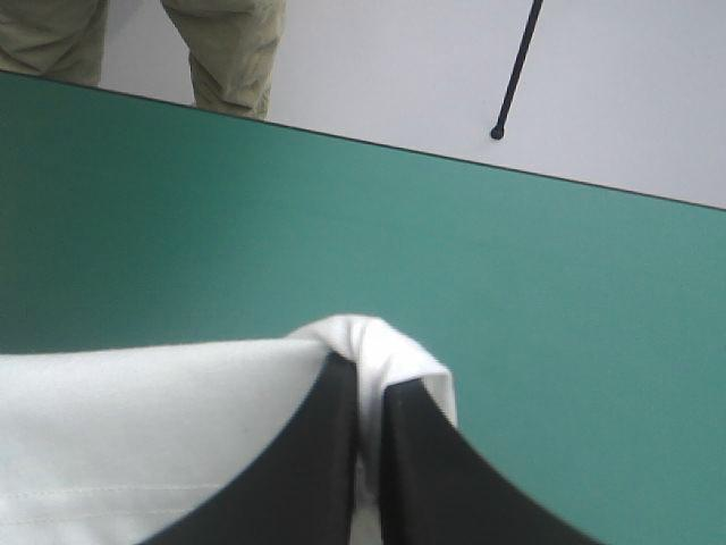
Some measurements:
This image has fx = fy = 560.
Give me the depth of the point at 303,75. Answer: Roughly 131.2 centimeters.
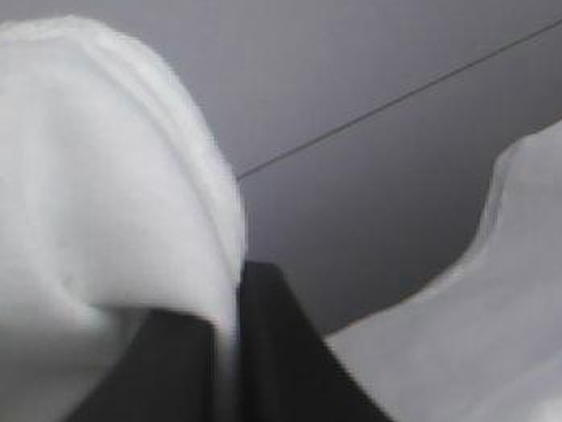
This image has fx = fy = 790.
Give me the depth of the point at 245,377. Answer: Roughly 9.7 centimeters.
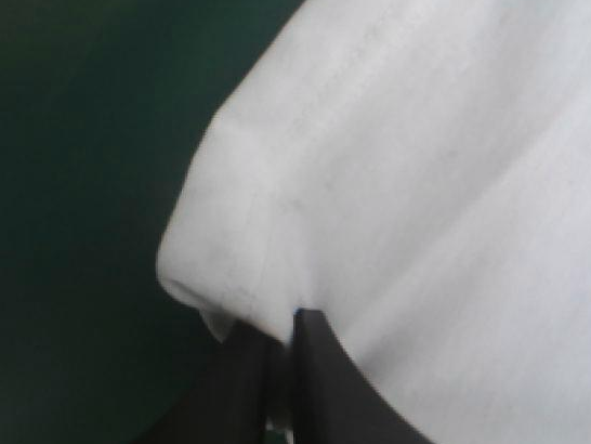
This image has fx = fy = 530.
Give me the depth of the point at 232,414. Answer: Roughly 7.8 centimeters.
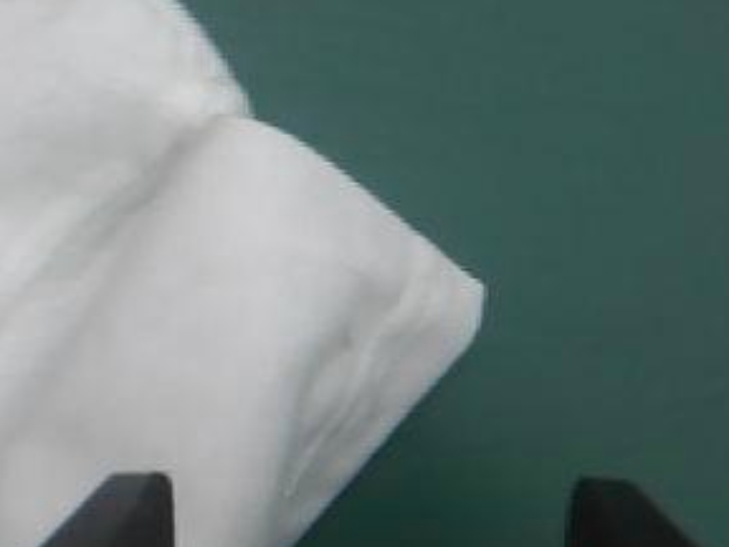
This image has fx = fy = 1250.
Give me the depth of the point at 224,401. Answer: Roughly 20.0 centimeters.
